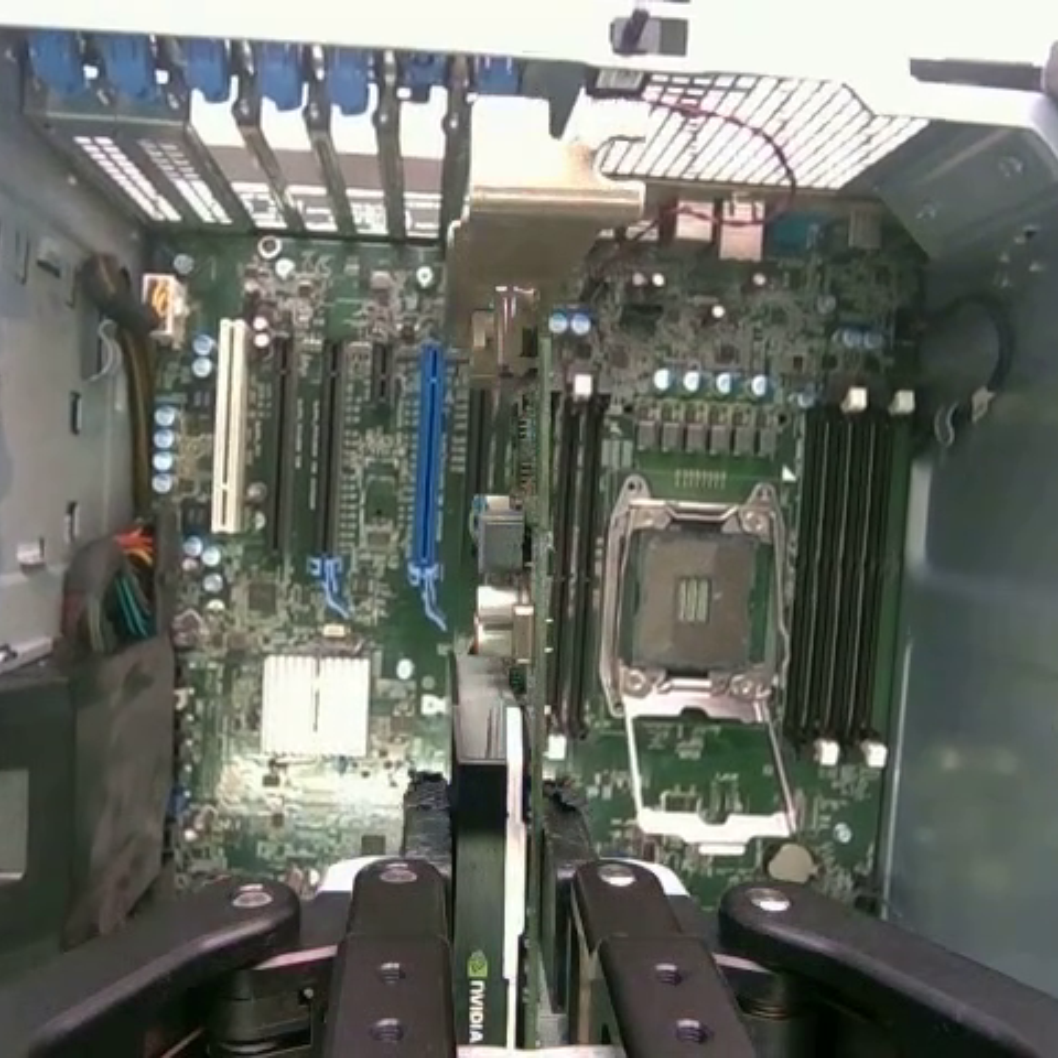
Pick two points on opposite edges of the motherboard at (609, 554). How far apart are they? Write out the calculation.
Real size ≈ 30.4 cm
Endpoints: (183, 540), (899, 564)
Apparent size = sqrt((899 - 183)^2 + (564 - 540)^2) = 716 px
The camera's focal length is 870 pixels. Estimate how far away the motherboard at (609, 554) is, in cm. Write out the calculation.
Distance from the camera = focal length * real size / apparent size = 870 * 30.4 / 716 = 36.9 cm
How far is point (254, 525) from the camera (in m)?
0.363
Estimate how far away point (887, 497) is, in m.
0.368
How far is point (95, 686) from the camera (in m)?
0.267
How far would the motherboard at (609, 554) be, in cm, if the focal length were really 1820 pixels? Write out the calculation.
Distance from the camera = focal length * real size / apparent size = 1820 * 30.4 / 716 = 77.3 cm
